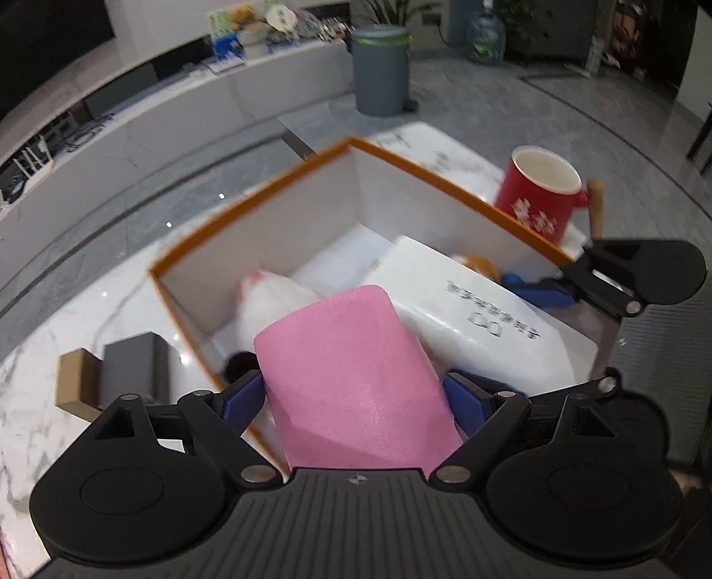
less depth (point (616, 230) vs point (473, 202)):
point (473, 202)
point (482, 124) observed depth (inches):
42.9
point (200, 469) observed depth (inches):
2.2
